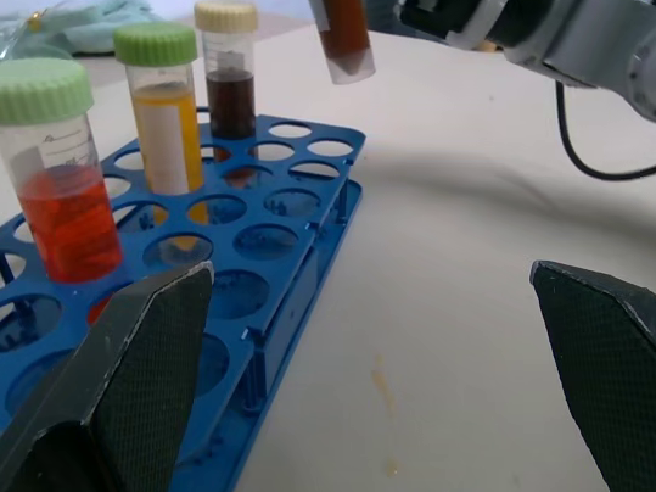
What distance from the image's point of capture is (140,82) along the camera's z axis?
203 mm

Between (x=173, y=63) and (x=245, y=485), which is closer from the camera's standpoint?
(x=245, y=485)

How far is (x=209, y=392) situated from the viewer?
0.142 m

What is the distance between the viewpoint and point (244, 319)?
0.545 ft

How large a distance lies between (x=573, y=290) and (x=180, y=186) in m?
0.192

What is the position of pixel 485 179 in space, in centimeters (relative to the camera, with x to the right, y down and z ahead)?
(11.4, -4.8, 34.8)

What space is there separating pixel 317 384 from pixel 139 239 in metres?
0.097

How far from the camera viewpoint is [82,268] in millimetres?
178

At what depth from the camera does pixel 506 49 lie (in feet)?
0.894

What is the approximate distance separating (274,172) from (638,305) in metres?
0.207

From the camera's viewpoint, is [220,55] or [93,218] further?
[220,55]

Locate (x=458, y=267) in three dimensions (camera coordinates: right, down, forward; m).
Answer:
(0.071, 0.012, 0.262)

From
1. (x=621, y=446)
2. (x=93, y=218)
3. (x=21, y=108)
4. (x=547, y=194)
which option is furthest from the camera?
(x=547, y=194)

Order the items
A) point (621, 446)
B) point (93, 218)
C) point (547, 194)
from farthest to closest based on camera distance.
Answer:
1. point (547, 194)
2. point (93, 218)
3. point (621, 446)

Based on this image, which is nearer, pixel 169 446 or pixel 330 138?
pixel 169 446

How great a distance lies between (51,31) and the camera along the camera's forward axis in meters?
0.474

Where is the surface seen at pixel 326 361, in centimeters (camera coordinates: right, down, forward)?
(-0.1, 4.9, 20.6)

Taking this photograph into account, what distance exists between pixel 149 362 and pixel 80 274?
12.8cm

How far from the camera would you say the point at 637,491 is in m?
0.070

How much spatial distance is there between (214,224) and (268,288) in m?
0.059

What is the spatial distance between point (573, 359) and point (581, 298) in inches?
0.45

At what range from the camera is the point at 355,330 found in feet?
0.727

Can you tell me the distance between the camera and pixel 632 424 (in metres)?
0.070
